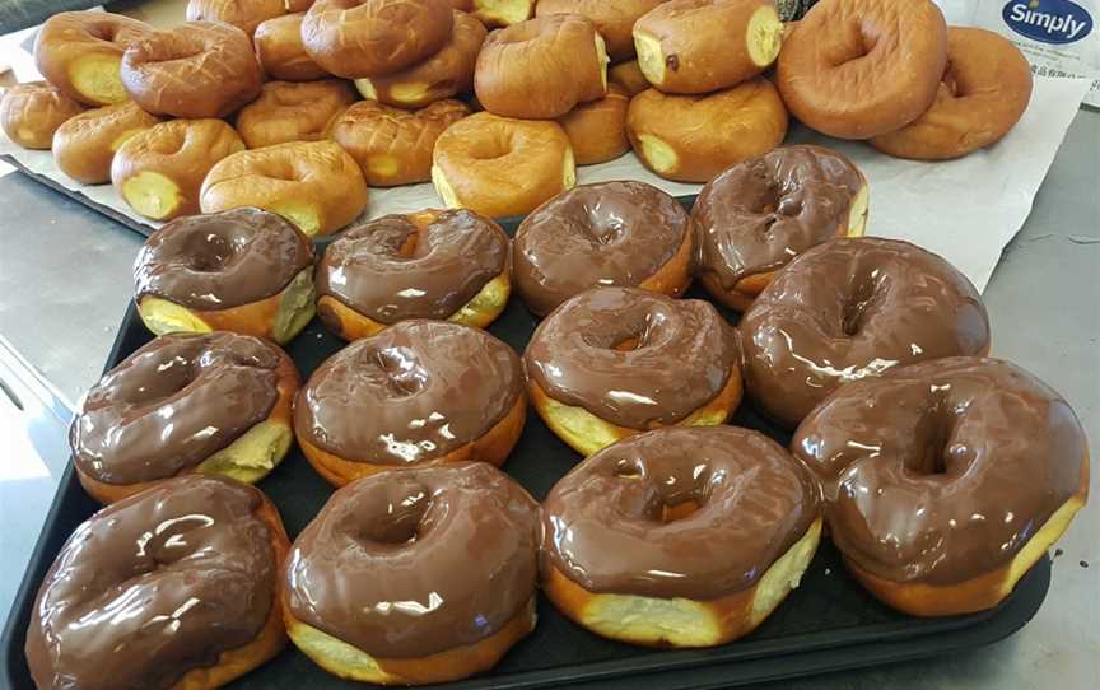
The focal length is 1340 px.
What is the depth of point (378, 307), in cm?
62.8
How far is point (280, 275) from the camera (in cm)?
64.7
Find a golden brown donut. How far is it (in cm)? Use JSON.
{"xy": [290, 185], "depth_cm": 75.0}
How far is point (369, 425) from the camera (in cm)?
56.2
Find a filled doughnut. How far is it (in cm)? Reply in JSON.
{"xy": [946, 479], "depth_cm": 49.6}
